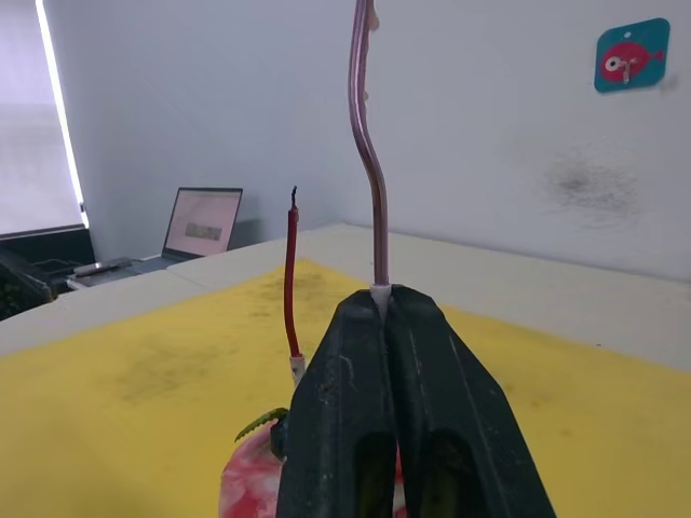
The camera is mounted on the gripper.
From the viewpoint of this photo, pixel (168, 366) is 334 mm away.
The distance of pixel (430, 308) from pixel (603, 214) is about 573 mm.
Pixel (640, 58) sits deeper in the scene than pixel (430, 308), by 404 mm.
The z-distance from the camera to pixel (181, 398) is 290 mm.
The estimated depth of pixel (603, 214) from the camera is 551 mm.
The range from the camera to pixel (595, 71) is 525 mm.
